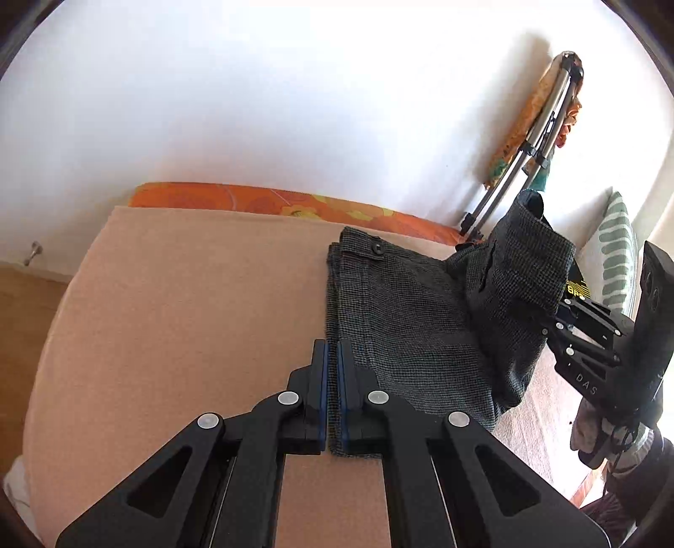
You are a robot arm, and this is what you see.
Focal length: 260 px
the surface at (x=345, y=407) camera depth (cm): 7.8
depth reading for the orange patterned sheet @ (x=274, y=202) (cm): 39.4
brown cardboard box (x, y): Not visible
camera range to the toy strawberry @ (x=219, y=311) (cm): No toy strawberry in this image
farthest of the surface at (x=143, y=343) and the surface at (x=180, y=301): surface at (x=180, y=301)
